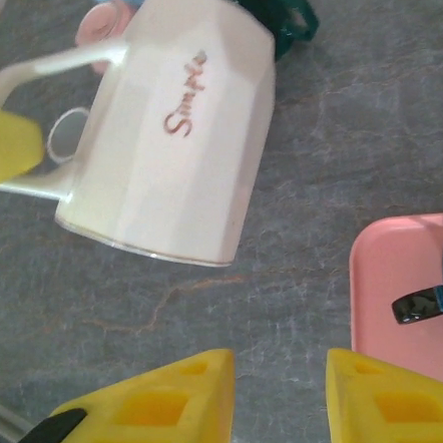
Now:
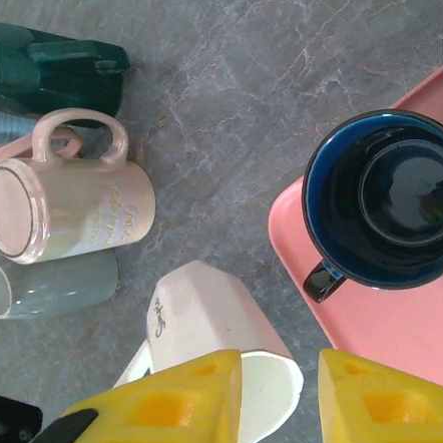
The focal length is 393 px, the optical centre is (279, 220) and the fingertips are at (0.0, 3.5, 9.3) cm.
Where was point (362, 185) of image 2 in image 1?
out of view
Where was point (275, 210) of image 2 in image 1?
[370, 229]
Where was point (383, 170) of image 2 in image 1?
out of view
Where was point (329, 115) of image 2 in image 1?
out of view
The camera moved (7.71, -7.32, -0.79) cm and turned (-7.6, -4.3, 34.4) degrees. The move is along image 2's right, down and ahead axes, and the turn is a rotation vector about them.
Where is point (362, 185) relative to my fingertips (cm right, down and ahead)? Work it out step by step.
In image 1: out of view, so can't triangulate
Depth by eye ≈ 27.1 cm
Right of the camera = (x - centre x) · depth / focal length = (362 - 279) · 27.1 / 393 = 5.7 cm
Down from the camera = (y - centre y) · depth / focal length = (185 - 220) · 27.1 / 393 = -2.4 cm
From the fingertips = (right, down, depth) - fingertips = (5.7, -2.4, 27.1) - (0.0, 3.5, 9.3) = (5.7, -5.9, 17.8) cm
Is that point where the fingertips would close? no
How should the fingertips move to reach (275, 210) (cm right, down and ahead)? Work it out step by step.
In image 1: (370, 229)
Lens distortion: small
Corrected for the turn = (370, 229) rotated by (7.6, 4.3, -34.4) degrees = (375, 116)
Shift in x = 375 - 275 = 100 px
Pixels from centre = 375 - 279 = 96 px
Depth = (focal length · move right - pixels from centre · move ahead) / shift = (393 · 7.71 - 96 · (-0.79)) / 100 = (3030.03 - (-75.84)) / 100 = 3105.87 / 100 = 31.1 cm
Right of the camera = (x - centre x) · depth / focal length = (275 - 279) · 31.1 / 393 = -0.3 cm
Down from the camera = (y - centre y) · depth / focal length = (210 - 220) · 31.1 / 393 = -0.8 cm
From the fingertips = (right, down, depth) - fingertips = (-0.3, -0.8, 31.1) - (0.0, 3.5, 9.3) = (-0.3, -4.3, 21.8) cm
Is that point where the fingertips would close? no
